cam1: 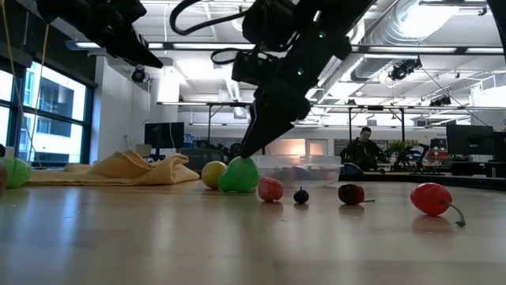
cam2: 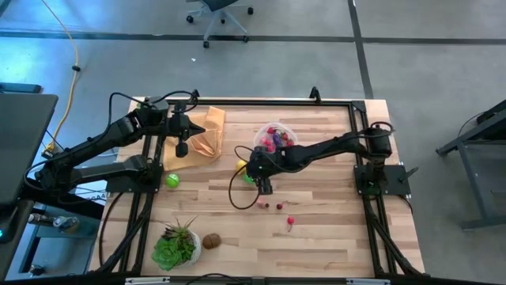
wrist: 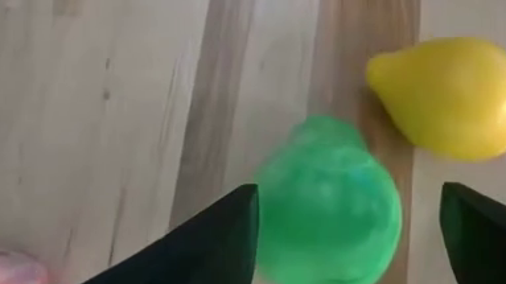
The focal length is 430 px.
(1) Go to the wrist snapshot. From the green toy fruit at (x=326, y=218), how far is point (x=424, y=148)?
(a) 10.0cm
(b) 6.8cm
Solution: b
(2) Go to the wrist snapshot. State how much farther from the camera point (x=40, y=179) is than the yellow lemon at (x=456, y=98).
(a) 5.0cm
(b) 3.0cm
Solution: b
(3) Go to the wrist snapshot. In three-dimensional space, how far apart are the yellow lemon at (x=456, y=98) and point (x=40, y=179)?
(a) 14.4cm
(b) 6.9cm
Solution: a
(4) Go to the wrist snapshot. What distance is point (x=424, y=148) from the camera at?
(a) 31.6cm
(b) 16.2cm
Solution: b
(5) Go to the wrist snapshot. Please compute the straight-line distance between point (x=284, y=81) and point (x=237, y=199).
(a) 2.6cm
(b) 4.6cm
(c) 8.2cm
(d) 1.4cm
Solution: c
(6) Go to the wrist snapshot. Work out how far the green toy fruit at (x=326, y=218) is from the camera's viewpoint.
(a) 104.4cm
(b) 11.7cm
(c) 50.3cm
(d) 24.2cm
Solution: b
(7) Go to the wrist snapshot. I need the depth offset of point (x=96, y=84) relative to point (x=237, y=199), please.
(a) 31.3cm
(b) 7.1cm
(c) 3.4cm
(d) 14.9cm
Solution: b
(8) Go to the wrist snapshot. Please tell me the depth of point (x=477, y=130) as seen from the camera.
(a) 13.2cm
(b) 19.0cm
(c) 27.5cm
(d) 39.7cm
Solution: a
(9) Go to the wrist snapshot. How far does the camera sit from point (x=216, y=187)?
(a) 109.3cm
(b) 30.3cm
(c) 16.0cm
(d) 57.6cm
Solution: c
